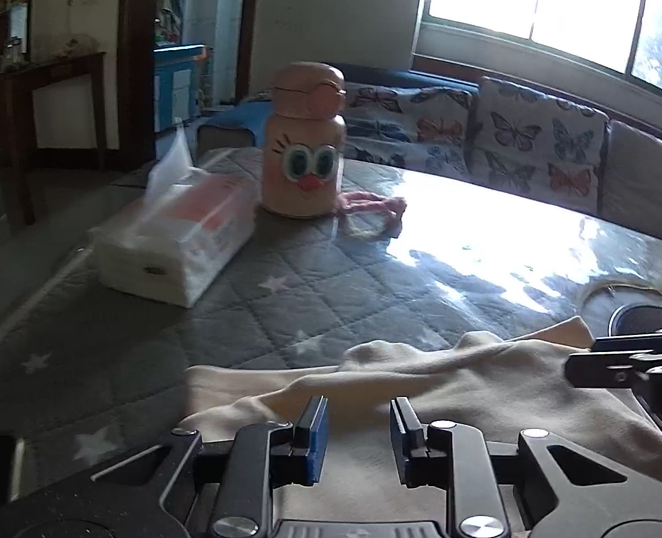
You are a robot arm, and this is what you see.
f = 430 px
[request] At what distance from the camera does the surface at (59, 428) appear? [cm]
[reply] about 19.2 cm
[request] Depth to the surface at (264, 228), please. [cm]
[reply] about 40.8 cm
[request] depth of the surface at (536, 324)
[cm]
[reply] about 31.8 cm
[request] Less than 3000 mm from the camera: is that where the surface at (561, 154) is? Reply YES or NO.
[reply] YES
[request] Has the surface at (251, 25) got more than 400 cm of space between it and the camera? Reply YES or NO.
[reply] NO
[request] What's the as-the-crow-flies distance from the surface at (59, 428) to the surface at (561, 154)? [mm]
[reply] about 1918 mm
